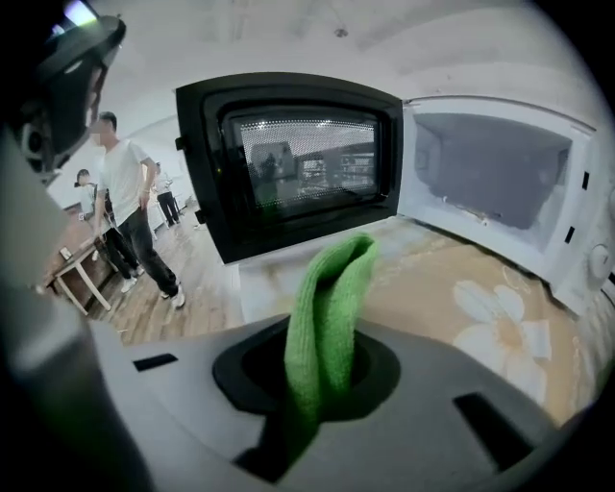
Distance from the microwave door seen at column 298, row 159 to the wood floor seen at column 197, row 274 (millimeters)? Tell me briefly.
Straight line: 1804 mm.
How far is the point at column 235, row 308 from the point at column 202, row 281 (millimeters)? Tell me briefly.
I'd say 631 mm.
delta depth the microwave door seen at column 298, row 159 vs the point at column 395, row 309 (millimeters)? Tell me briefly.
Something like 69 mm.
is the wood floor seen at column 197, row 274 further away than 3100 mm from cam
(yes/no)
no
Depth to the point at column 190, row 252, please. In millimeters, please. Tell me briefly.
It's about 1839 mm away.
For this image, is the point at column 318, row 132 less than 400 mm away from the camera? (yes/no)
yes
